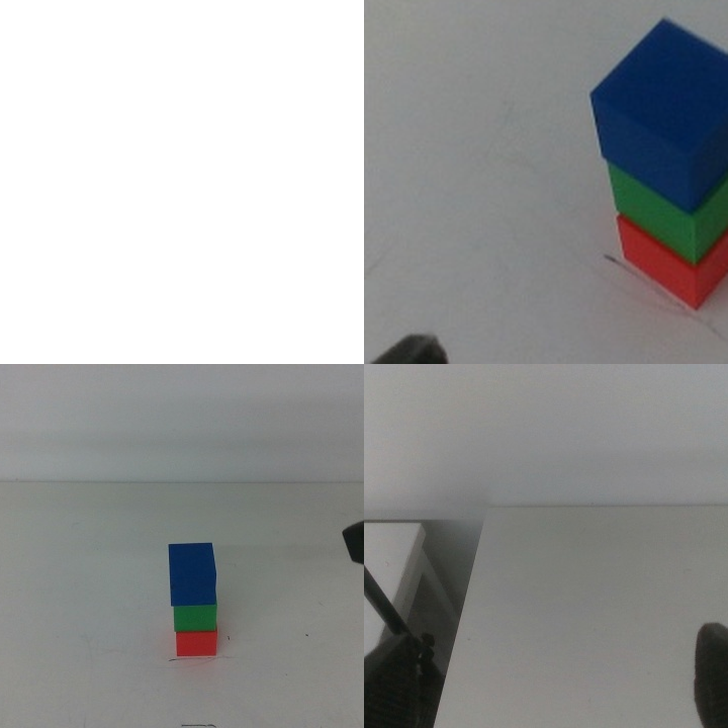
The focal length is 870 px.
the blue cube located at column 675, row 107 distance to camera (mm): 337
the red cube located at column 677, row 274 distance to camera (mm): 439
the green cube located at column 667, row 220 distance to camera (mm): 390
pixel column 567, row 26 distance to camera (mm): 552
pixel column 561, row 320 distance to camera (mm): 469
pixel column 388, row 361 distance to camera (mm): 109
